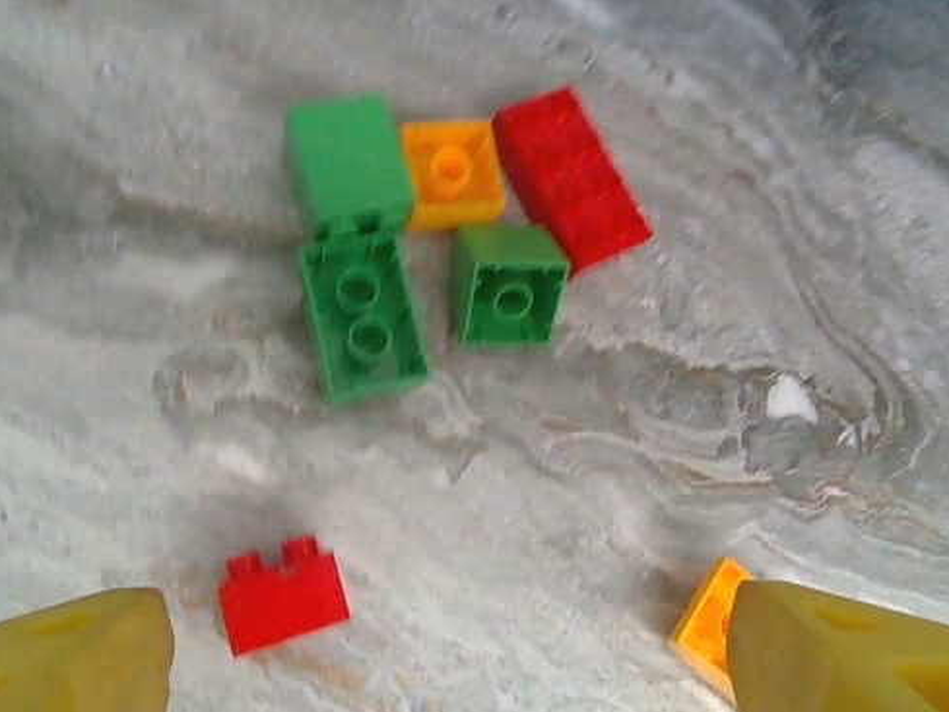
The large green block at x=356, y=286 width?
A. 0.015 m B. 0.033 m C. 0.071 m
B
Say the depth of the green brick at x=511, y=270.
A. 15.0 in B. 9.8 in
B
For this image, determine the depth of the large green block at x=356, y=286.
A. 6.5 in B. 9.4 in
B
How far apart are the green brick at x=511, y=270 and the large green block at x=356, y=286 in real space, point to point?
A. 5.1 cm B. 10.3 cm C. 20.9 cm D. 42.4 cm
A
